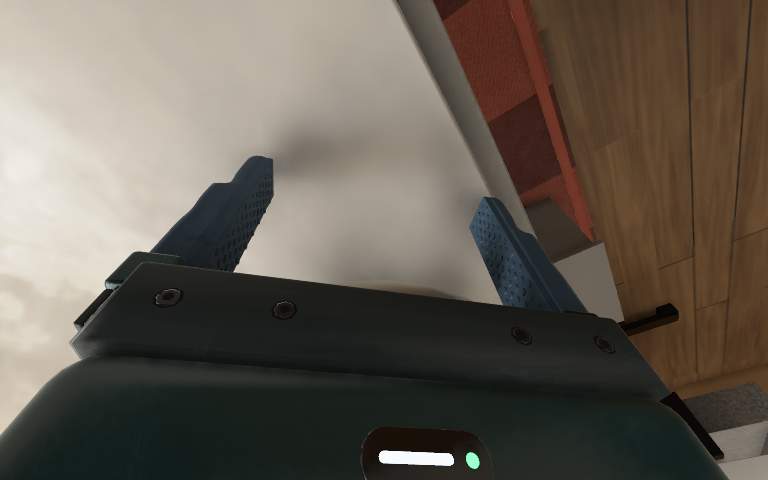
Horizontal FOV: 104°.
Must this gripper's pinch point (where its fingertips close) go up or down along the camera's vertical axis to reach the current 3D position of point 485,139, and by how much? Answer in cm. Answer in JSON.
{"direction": "up", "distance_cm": 3.4}

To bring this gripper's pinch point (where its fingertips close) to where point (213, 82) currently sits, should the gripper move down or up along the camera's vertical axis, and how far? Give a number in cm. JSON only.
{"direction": "up", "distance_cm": 4.4}

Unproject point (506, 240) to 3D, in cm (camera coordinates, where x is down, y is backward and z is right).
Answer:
(0.0, -12.5, 5.1)

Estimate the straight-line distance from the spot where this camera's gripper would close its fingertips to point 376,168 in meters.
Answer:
0.014

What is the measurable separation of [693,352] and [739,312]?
336 millimetres

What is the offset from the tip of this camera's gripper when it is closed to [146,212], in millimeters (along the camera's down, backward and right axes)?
(7, -12, -126)

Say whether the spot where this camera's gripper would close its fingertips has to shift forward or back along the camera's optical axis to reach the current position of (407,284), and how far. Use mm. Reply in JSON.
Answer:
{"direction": "back", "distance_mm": 33}

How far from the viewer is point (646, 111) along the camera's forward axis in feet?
2.852

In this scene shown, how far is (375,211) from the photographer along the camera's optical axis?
0.547 ft

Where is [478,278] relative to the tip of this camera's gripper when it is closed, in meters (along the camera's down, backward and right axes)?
(0.048, -0.050, 0.065)

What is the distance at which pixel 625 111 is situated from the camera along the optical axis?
867 millimetres

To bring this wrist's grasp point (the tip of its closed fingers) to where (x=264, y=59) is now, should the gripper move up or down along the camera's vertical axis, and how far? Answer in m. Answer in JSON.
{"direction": "up", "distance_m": 0.050}

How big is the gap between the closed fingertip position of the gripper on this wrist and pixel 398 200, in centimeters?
1.6

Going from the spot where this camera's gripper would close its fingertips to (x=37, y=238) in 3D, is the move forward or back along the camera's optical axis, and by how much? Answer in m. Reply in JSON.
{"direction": "forward", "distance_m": 0.020}

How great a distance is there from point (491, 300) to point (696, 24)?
1.045 meters

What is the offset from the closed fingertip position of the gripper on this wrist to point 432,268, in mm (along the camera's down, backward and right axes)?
(40, -43, 33)

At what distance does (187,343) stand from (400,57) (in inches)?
4.84

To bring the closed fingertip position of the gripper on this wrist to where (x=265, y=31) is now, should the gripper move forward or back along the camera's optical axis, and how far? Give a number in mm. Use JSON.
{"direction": "back", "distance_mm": 35}

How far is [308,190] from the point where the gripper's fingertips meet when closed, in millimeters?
38

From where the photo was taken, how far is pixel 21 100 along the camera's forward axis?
12.8 centimetres
